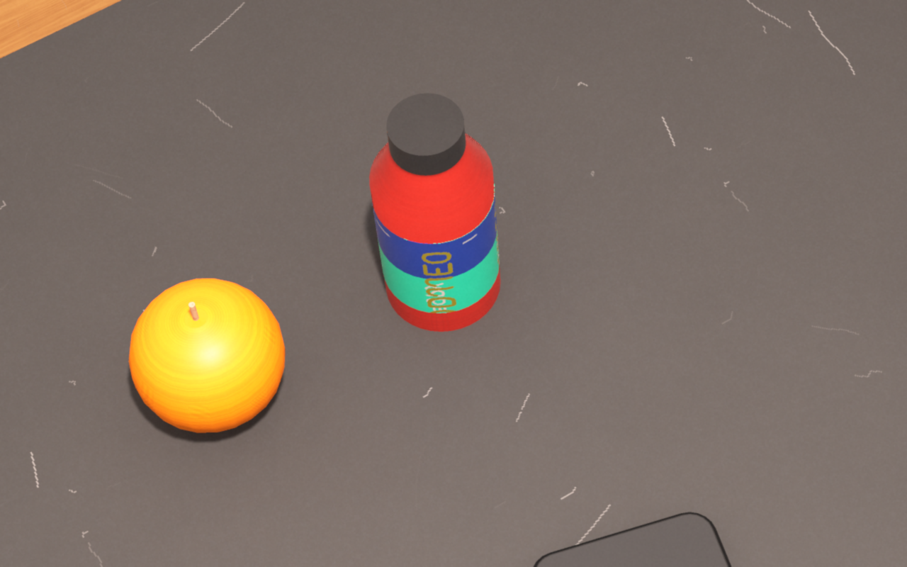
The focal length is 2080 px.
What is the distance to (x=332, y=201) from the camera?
3.016 ft

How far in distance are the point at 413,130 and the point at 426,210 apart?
0.109 feet

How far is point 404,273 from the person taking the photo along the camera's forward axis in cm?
84.9

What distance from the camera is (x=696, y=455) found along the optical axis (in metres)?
0.841

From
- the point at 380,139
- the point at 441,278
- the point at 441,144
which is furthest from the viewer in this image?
the point at 380,139

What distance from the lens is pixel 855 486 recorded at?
830 mm

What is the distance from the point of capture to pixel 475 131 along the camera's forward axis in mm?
936

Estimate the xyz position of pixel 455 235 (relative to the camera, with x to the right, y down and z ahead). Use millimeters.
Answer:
(1, -19, 822)

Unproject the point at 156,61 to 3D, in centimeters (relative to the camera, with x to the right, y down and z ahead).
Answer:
(-13.8, -10.4, 96.8)

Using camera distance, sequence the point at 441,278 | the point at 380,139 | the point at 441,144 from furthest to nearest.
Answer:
1. the point at 380,139
2. the point at 441,278
3. the point at 441,144

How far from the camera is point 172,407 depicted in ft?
2.705

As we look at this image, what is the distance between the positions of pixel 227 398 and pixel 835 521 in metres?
0.245

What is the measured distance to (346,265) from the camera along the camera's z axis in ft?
2.955

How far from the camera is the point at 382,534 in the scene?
0.830m

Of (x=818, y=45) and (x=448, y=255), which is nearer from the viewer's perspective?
(x=448, y=255)

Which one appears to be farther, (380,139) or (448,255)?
(380,139)

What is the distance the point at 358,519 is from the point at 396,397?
5.7 centimetres

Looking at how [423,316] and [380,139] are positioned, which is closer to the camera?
[423,316]

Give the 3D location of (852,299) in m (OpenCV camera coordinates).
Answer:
(0.168, 0.007, 0.877)

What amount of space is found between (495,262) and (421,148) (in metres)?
0.090

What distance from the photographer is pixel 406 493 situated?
0.840 metres

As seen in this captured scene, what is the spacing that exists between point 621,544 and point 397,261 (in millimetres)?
145

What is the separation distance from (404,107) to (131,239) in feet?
0.567
